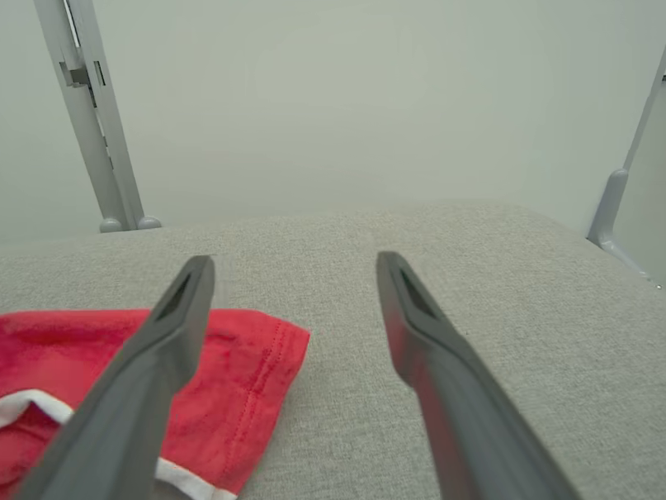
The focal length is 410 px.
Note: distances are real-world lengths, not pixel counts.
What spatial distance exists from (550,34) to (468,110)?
16.4 cm

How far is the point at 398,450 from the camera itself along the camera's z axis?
0.675ft

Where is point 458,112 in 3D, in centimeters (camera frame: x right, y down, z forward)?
(20.9, -22.9, 70.4)

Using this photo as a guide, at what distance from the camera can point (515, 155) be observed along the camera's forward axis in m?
0.769

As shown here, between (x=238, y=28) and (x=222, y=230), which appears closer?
(x=222, y=230)

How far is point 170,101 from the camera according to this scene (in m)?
0.594

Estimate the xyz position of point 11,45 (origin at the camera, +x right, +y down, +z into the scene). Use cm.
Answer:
(-46.0, -29.4, 51.7)

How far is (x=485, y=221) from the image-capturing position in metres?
0.419

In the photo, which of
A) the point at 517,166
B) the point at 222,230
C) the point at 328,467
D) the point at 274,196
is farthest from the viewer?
the point at 517,166

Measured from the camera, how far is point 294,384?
233 millimetres

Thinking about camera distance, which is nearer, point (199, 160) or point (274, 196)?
point (199, 160)

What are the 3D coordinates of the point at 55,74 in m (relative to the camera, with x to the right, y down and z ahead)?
(-0.412, -0.262, 0.550)

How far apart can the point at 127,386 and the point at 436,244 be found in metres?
0.333

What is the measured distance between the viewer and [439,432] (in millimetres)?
75

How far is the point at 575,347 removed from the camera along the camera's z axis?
272 mm

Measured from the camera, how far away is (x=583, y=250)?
0.377 meters

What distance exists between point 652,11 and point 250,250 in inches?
30.23

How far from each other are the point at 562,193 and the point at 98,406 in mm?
914

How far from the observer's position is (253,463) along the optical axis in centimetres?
18.3

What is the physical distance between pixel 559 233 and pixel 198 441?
36.6 centimetres

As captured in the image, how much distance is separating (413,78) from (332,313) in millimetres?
503

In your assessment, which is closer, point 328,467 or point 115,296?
point 328,467

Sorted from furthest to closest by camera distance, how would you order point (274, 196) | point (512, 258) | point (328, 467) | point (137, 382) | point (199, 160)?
point (274, 196) > point (199, 160) > point (512, 258) > point (328, 467) > point (137, 382)
